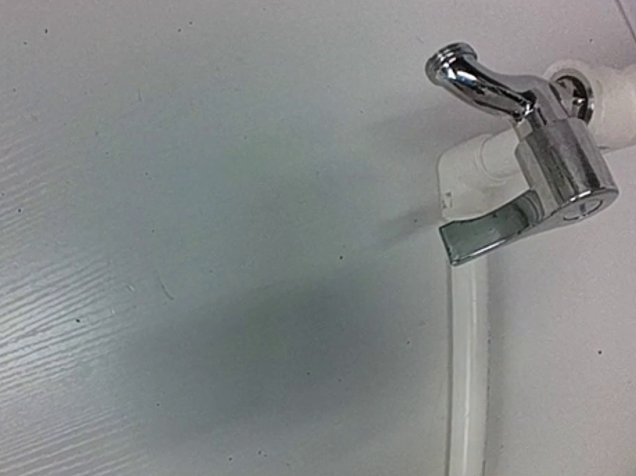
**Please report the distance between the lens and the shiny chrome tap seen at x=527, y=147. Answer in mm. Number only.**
152

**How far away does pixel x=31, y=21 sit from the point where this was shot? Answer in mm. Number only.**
233

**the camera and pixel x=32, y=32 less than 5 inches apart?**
no

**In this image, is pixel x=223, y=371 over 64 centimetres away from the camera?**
no

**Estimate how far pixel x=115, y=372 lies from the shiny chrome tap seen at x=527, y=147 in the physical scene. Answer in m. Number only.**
0.225

